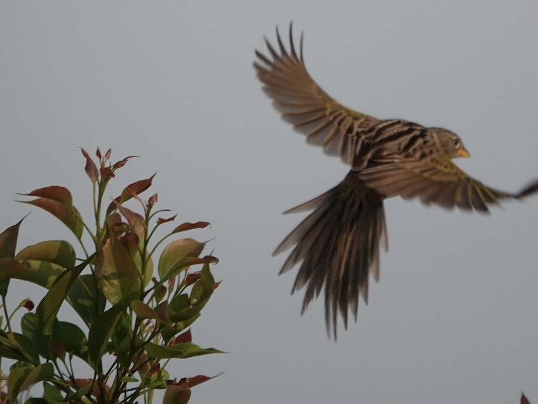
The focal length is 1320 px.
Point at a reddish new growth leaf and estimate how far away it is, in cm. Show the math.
Location: (57, 206)
Edge pixels: (35, 189), (83, 227)
Apparent size = √((83 − 35)² + (227 − 189)²) = 61 px
Physical size ≈ 2.8 cm
Depth = focal length × physical size ÷ apparent size = 1320 × 2.8 ÷ 61 = 60.6 cm
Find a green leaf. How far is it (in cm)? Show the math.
Location: (178, 351)
Edge pixels: (145, 351), (223, 351)
Apparent size = 223 − 145 = 78 px
Physical size ≈ 3.5 cm
Depth = focal length × physical size ÷ apparent size = 1320 × 3.5 ÷ 78 = 59.2 cm
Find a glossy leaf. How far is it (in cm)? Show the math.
Location: (57, 296)
Edge pixels: (39, 325), (90, 256)
Apparent size = √((90 − 39)² + (325 − 256)²) = 86 px
Physical size ≈ 3.9 cm
Depth = focal length × physical size ÷ apparent size = 1320 × 3.9 ÷ 86 = 59.9 cm
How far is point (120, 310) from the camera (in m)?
0.592
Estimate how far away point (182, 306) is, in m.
0.616
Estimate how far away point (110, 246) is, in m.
0.590
